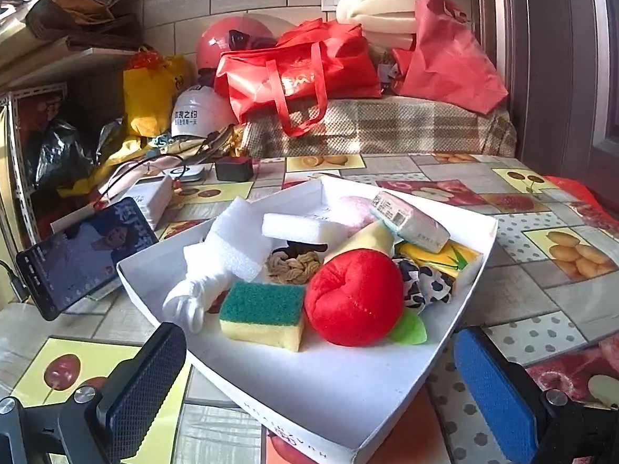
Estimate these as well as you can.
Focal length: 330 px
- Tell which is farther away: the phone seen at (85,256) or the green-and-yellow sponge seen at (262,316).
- The phone.
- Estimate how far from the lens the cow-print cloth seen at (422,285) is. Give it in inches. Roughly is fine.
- 9 inches.
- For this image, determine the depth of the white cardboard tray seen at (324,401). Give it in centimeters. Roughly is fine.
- 18 centimeters.
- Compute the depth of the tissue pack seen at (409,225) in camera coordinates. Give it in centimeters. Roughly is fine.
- 26 centimeters.
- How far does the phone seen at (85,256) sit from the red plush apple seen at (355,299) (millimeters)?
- 269 millimeters.
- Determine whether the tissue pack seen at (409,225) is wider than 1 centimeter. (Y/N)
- Y.
